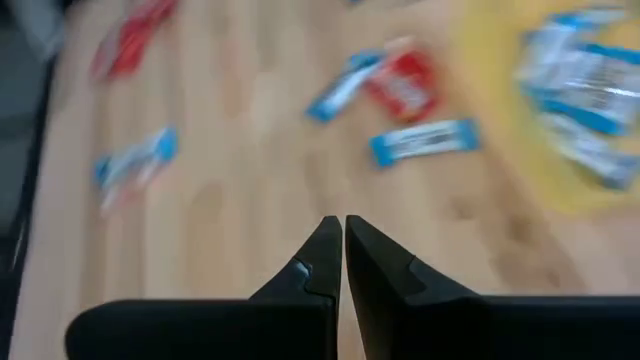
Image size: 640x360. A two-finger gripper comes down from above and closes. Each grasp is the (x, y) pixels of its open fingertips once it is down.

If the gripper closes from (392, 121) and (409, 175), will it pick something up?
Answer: Yes

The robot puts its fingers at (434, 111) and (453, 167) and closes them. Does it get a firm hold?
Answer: Yes

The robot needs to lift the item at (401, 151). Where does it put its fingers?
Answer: [[413, 121], [430, 165]]

